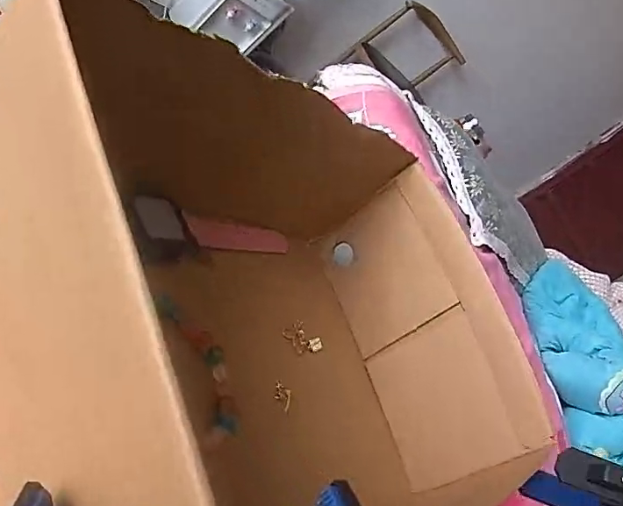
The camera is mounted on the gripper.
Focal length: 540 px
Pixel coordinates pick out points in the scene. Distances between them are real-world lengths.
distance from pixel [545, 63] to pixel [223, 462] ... 2758 millimetres.
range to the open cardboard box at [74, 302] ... 110 millimetres.
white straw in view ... No.
